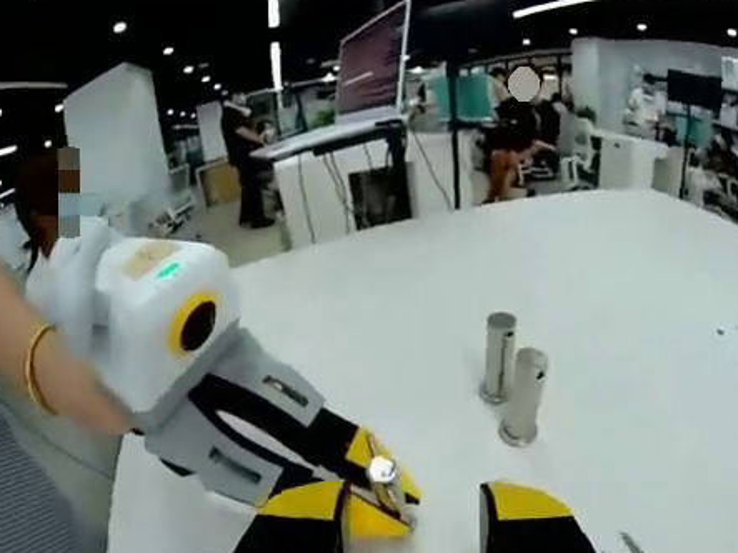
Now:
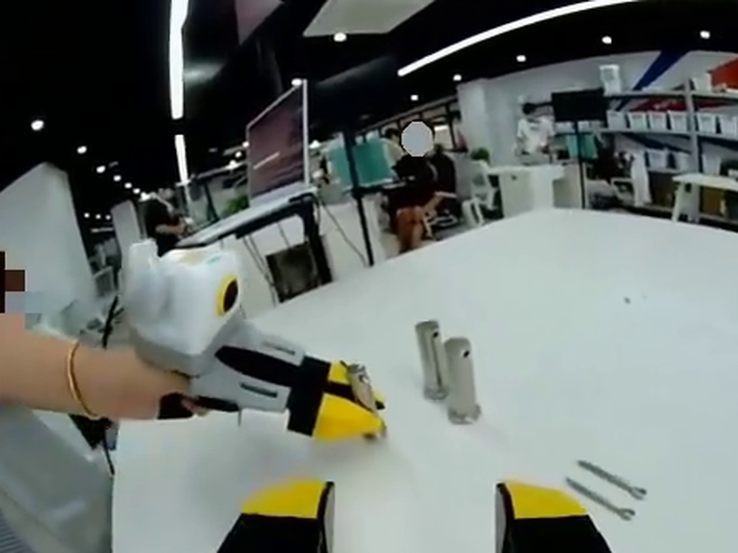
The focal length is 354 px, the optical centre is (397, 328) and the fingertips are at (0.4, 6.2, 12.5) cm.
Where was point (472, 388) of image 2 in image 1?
[534, 409]
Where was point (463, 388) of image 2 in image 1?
[525, 406]
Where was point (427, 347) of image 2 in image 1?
[496, 344]
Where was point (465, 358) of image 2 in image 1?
[538, 380]
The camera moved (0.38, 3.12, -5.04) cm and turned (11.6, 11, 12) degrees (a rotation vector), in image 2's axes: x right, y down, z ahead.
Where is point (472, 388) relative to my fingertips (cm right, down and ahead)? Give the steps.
Match in image 1: (534, 409)
Lens distortion: small
Without the rotation = (534, 409) rotated by (-11.6, -11, -12) degrees = (487, 457)
Parallax in y = 457 - 388 = 69 px
Pixels from centre = 457 - 328 = 129 px
Depth = (focal length * move down - pixels from centre * move ahead) / parallax = (354 * 3.12 - 129 * (-5.04)) / 69 = (1104.48 - (-650.16)) / 69 = 1754.64 / 69 = 25.4 cm
Right of the camera ~ 5.5 cm
Down from the camera ~ 4.4 cm
From the fingertips = (right, down, depth) - fingertips = (5.5, 4.4, 25.4) - (0.4, 6.2, 12.5) = (5.1, -1.8, 12.9) cm
Would the fingertips close on that exact spot? no
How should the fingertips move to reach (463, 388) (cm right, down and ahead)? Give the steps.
Match in image 1: (525, 406)
Lens distortion: small
Without the rotation = (525, 406) rotated by (-11.6, -11, -12) degrees = (478, 456)
Parallax in y = 456 - 388 = 68 px
Pixels from centre = 456 - 328 = 128 px
Depth = (focal length * move down - pixels from centre * move ahead) / parallax = (354 * 3.12 - 128 * (-5.04)) / 68 = (1104.48 - (-645.12)) / 68 = 1749.6 / 68 = 25.7 cm
Right of the camera = (x - centre x) * depth / focal length = (463 - 397) * 25.7 / 354 = 4.8 cm
Down from the camera = (y - centre y) * depth / focal length = (388 - 328) * 25.7 / 354 = 4.4 cm
From the fingertips = (right, down, depth) - fingertips = (4.8, 4.4, 25.7) - (0.4, 6.2, 12.5) = (4.4, -1.8, 13.2) cm
Would the fingertips close on that exact spot? no
